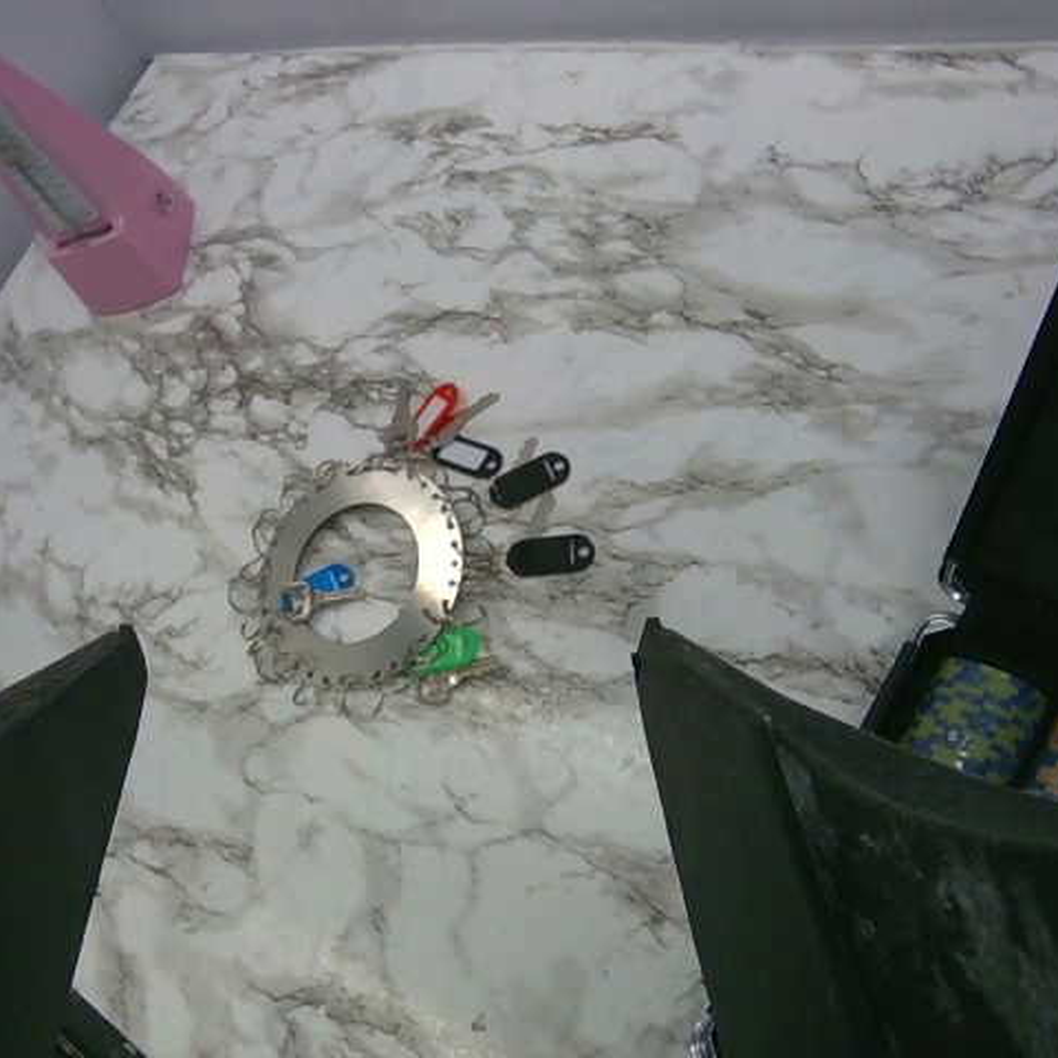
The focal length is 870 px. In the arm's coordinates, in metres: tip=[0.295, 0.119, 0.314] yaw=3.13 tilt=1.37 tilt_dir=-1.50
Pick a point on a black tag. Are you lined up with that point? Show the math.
Black tag: pixel (523, 483)
Where the gripper would land if it went straight down: (669, 852)
Error right in the image ~ -0.053 m
Error up in the image ~ 0.203 m
Image right, in the arm's axes = (cos(yaw), sin(yaw)) = (cos(3.13), sin(3.13)) = (-1.000, 0.012)
Image up, in the arm's axes = (-sin(yaw), cos(yaw)) = (-0.012, -1.000)
Move = error right * image right + error up * image up = -0.053 * (-1.000, 0.012) + 0.203 * (-0.012, -1.000) = (0.051, -0.204) m
Target = tip + move = (0.295, 0.119) + (0.051, -0.204) = (0.346, -0.085) m
Distance to move = sqrt(0.051**2 + (-0.204)**2) = 0.210 m
Lined up (within 0.02 m)? 0.210 >= 0.02, so no
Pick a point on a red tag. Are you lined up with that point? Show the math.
Red tag: pixel (435, 413)
Where the gripper would land if it went straight down: (669, 852)
Error right in the image ~ -0.106 m
Error up in the image ~ 0.268 m
Image right, in the arm's axes = (cos(yaw), sin(yaw)) = (cos(3.13), sin(3.13)) = (-1.000, 0.012)
Image up, in the arm's axes = (-sin(yaw), cos(yaw)) = (-0.012, -1.000)
Move = error right * image right + error up * image up = -0.106 * (-1.000, 0.012) + 0.268 * (-0.012, -1.000) = (0.103, -0.269) m
Target = tip + move = (0.295, 0.119) + (0.103, -0.269) = (0.398, -0.150) m
Distance to move = sqrt(0.103**2 + (-0.269)**2) = 0.288 m
Lined up (within 0.02 m)? 0.288 >= 0.02, so no
